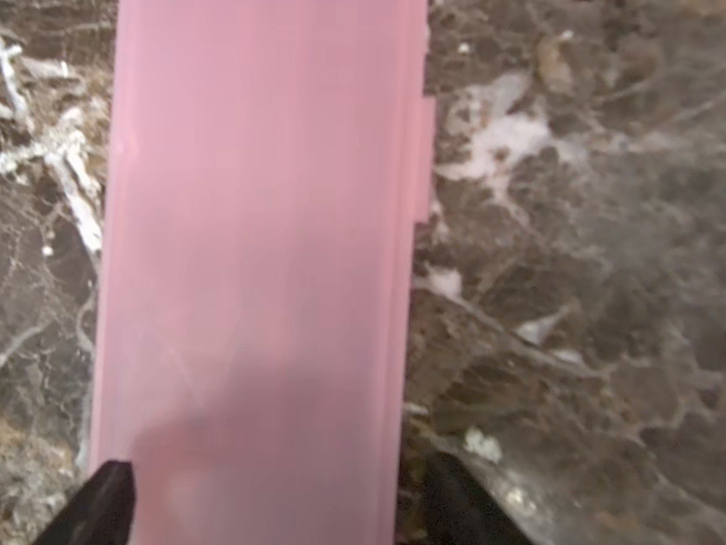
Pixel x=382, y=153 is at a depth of 110 millimetres.
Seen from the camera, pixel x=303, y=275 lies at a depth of 110 millimetres.
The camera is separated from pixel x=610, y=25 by 112 millimetres.
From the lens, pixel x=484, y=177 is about 112 millimetres away.
